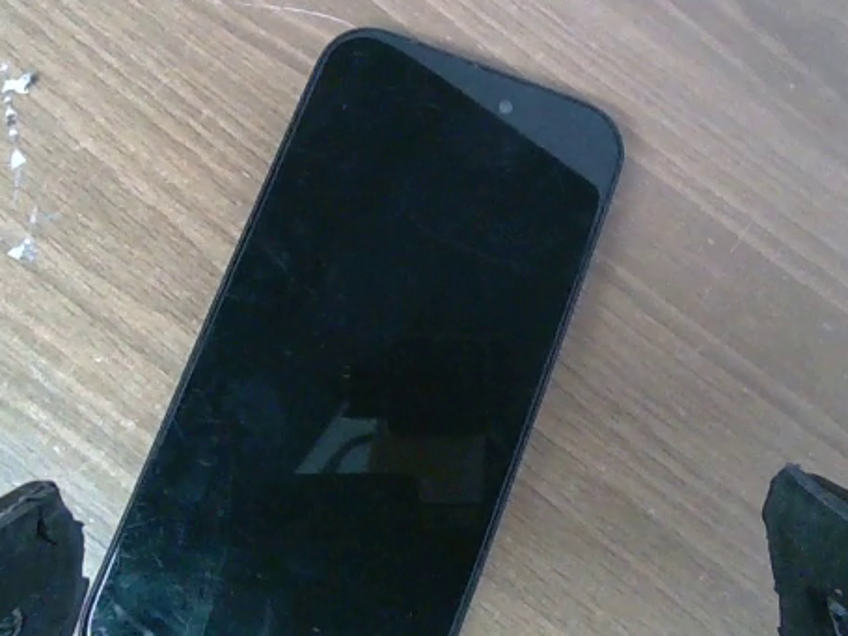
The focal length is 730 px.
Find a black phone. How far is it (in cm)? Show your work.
Pixel: (295, 560)
Endpoints: (198, 341), (518, 457)
Apparent size = sqrt((518 - 198)**2 + (457 - 341)**2) = 340 px
Physical size ~ 7.0 cm
Depth = focal length * physical size / apparent size = 730 * 7.0 / 340 = 15.0 cm
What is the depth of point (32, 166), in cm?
16.5
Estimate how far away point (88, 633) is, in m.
0.143
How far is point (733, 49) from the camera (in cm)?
17.5
